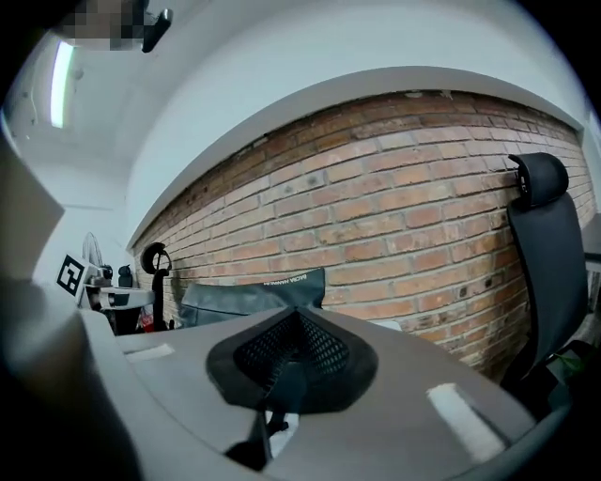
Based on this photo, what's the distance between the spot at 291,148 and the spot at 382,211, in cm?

That's roughly 36.2 cm.

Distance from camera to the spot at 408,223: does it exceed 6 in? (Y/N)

Y

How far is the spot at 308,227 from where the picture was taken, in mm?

426 mm.

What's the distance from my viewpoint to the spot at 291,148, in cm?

Somewhere near 44.7 cm.

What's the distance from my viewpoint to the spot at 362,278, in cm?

About 36.6 cm.

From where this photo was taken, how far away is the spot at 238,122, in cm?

It's 36.1 cm away.

